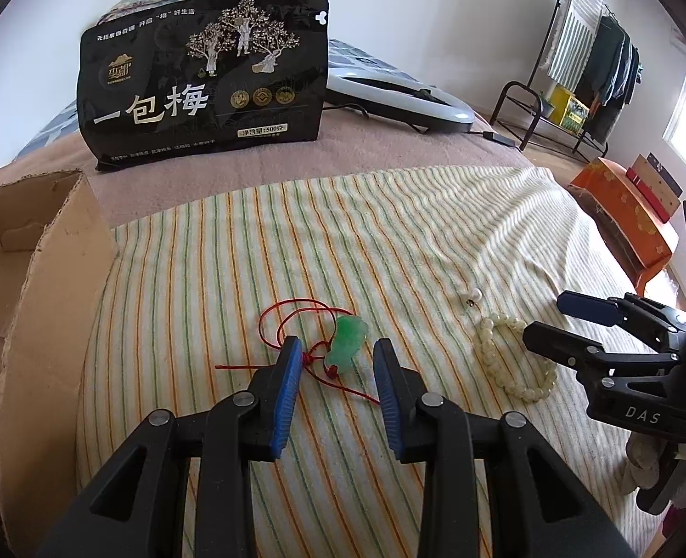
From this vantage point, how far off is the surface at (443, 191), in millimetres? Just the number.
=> 226
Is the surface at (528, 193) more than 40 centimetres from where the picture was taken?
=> no
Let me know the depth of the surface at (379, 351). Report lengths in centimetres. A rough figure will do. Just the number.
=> 11
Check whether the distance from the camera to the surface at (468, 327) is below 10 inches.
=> yes
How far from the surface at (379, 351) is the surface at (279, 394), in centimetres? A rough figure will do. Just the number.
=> 5
